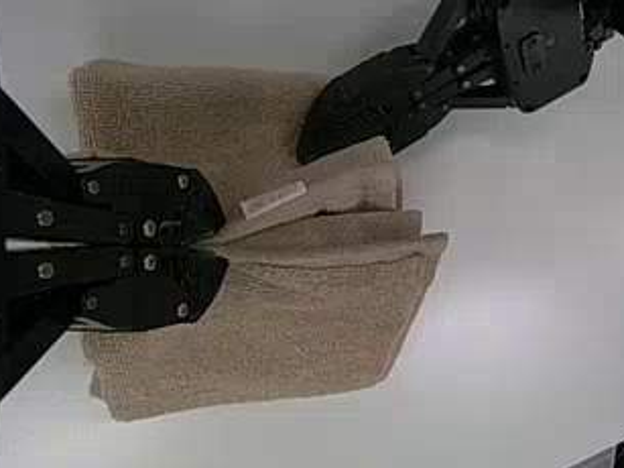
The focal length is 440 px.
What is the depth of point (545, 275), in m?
0.418
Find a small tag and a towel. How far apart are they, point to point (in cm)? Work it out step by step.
Small tag: pixel (283, 196), depth ≈ 23.3 cm
Towel: pixel (297, 336), depth ≈ 29.7 cm
Gap across the image ≈ 8.8 cm
Depth gap = 29.7 - 23.3 = 6.4 cm
Straight-line distance = √(gap across the image² + depth gap²) = √(8.8² + 6.4²) = 10.9 cm
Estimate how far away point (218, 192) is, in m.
0.262
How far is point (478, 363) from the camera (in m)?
0.422
